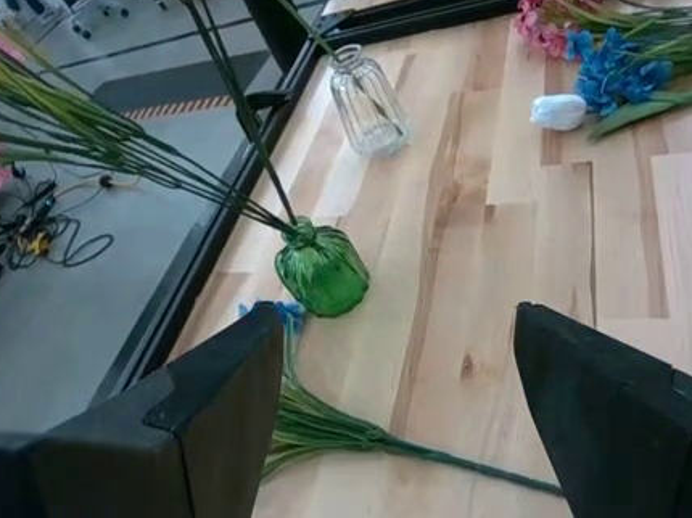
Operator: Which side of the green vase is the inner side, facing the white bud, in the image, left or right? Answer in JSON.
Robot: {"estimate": "right"}
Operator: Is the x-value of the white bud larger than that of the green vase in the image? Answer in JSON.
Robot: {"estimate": "yes"}
